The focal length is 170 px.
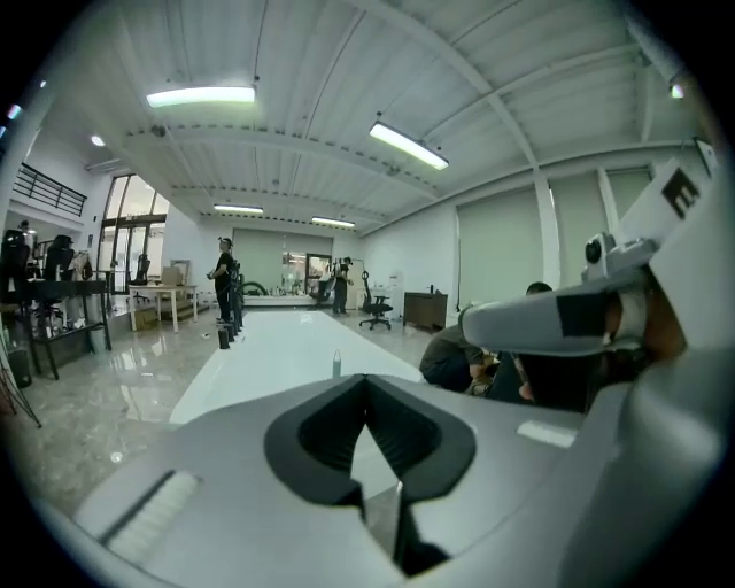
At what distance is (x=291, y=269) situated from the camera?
15.448ft

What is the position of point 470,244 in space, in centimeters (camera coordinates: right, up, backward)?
(192.6, 92.3, -284.7)

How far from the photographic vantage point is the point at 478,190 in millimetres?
2483

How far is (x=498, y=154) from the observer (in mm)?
1708

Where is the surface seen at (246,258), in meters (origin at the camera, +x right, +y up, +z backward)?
(-3.367, 0.989, -4.275)

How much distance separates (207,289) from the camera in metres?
3.988

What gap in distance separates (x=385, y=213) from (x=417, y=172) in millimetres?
1844

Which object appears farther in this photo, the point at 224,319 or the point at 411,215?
the point at 411,215

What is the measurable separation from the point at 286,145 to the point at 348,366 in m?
2.671

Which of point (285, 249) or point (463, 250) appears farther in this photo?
point (285, 249)

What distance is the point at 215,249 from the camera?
12.855 feet

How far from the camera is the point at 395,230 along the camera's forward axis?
4.414 metres

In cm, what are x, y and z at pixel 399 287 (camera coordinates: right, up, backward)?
(81.8, 15.5, -420.3)

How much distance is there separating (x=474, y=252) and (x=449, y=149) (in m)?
1.749

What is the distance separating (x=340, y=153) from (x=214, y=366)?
9.128ft

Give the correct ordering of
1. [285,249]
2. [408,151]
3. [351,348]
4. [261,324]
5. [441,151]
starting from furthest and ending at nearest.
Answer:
[285,249] > [441,151] > [408,151] > [261,324] > [351,348]

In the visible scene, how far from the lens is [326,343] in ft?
2.801

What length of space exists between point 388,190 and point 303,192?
182.2cm

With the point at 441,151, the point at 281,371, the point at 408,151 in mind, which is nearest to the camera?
the point at 281,371

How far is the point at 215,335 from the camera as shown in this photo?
2.139 meters

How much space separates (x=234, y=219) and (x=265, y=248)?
1288 millimetres

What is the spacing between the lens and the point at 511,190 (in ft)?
6.743

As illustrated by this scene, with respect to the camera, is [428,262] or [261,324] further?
[428,262]
